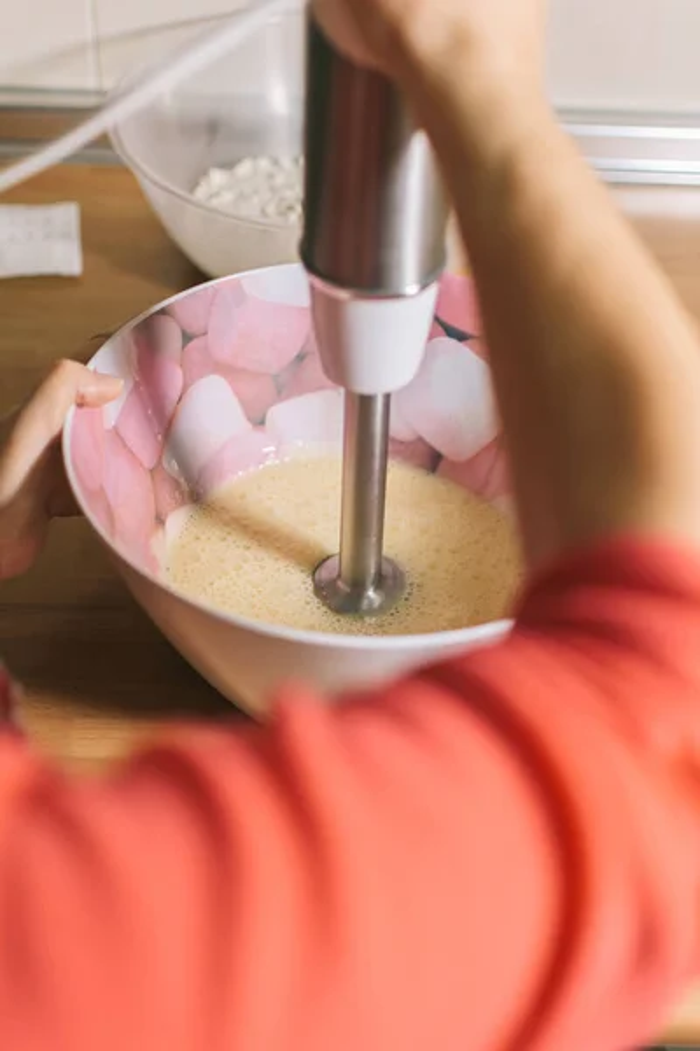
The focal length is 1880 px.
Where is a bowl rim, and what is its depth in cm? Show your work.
Pixel: (244, 620)
Endpoints: (90, 368), (436, 652)
Size in the image = sqrt((436 - 90)^2 + (652 - 368)^2) = 448 px
Physical size: about 22.2 cm
Depth = focal length * physical size / size in the image = 1880 * 22.2 / 448 = 93.2 cm
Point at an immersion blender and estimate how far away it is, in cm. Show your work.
Pixel: (364, 289)
Endpoints: (312, 21), (370, 610)
Size in the image = sqrt((370 - 312)^2 + (610 - 21)^2) = 592 px
Physical size: about 28.5 cm
Depth = focal length * physical size / size in the image = 1880 * 28.5 / 592 = 90.5 cm
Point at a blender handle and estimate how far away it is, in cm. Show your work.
Pixel: (368, 181)
Endpoints: (308, 16), (392, 293)
Size in the image = sqrt((392 - 308)^2 + (293 - 16)^2) = 289 px
Physical size: about 13.6 cm
Depth = focal length * physical size / size in the image = 1880 * 13.6 / 289 = 88.5 cm
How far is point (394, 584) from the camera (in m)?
1.16
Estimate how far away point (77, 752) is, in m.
1.05
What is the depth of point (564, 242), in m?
0.79
